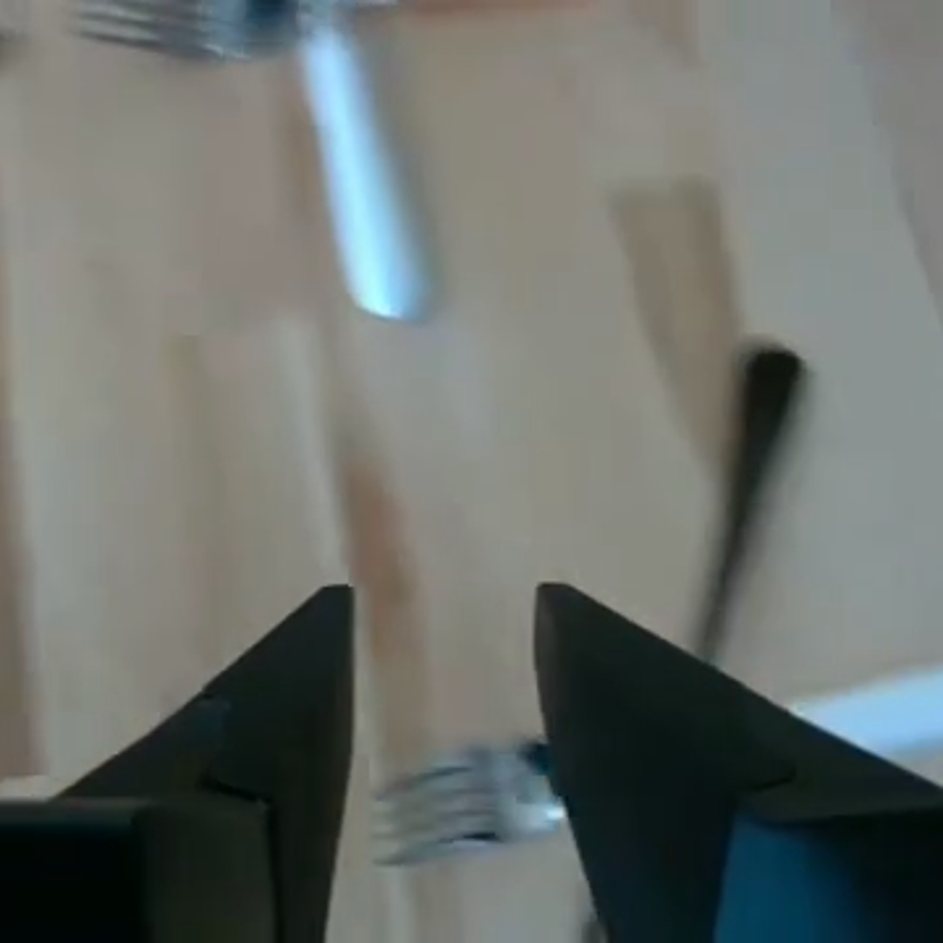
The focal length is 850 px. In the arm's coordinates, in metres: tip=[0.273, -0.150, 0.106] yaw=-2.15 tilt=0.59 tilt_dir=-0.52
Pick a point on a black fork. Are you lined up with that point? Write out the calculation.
Black fork: pixel (745, 499)
Where the gripper would land: (433, 660)
Error right in the image ≈ 0.086 m
Error up in the image ≈ 0.043 m
Image right, in the arm's axes = (cos(yaw), sin(yaw)) = (cos(-2.15), sin(-2.15)) = (-0.547, -0.837)
Image up, in the arm's axes = (-sin(yaw), cos(yaw)) = (0.837, -0.547)
Move = error right × image right + error up × image up = 0.086 × (-0.547, -0.837) + 0.043 × (0.837, -0.547) = (-0.011, -0.096) m
Target = tip + move = (0.273, -0.150) + (-0.011, -0.096) = (0.262, -0.246) m
Distance to move = √((-0.011)² + (-0.096)²) = 0.097 m
Lined up (within 0.02 m)? 0.097 ≥ 0.02, so no
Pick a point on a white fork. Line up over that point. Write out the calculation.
White fork: pixel (918, 708)
Where the gripper would land: (433, 660)
Error right in the image ≈ 0.126 m
Error up in the image ≈ -0.013 m
Image right, in the arm's axes = (cos(yaw), sin(yaw)) = (cos(-2.15), sin(-2.15)) = (-0.547, -0.837)
Image up, in the arm's axes = (-sin(yaw), cos(yaw)) = (0.837, -0.547)
Move = error right × image right + error up × image up = 0.126 × (-0.547, -0.837) + (-0.013) × (0.837, -0.547) = (-0.080, -0.098) m
Target = tip + move = (0.273, -0.150) + (-0.080, -0.098) = (0.193, -0.248) m
Distance to move = √((-0.080)² + (-0.098)²) = 0.127 m
Lined up already (within 0.02 m)? 0.127 ≥ 0.02, so no
